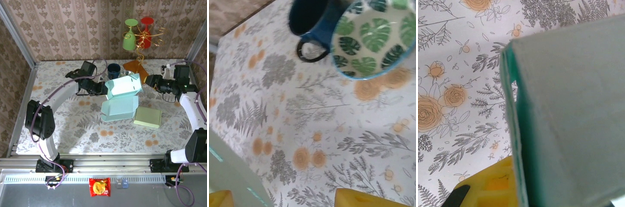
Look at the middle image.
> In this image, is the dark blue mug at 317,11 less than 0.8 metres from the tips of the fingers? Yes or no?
Yes.
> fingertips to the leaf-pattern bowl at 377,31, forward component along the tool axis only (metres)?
0.273
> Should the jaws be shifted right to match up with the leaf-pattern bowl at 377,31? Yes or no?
Yes.
